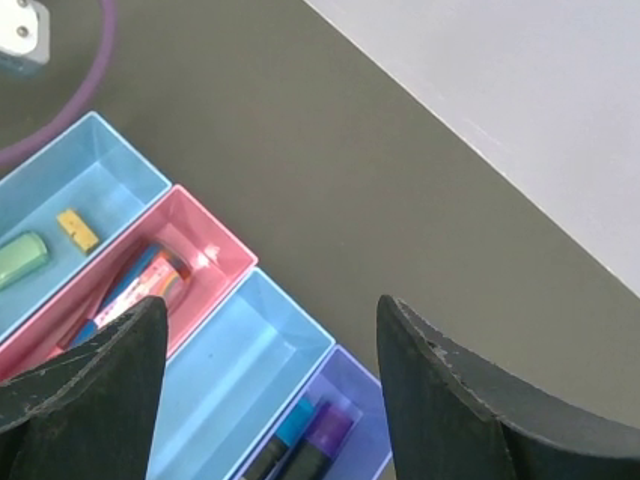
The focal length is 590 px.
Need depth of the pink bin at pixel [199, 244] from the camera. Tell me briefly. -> I'd estimate 17.1 inches.
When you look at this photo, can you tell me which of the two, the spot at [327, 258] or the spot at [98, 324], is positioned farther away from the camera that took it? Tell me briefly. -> The spot at [327, 258], by depth.
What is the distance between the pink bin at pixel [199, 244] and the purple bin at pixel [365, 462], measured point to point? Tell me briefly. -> I get 7.6 inches.
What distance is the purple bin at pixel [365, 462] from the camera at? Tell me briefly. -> Looks like 15.7 inches.
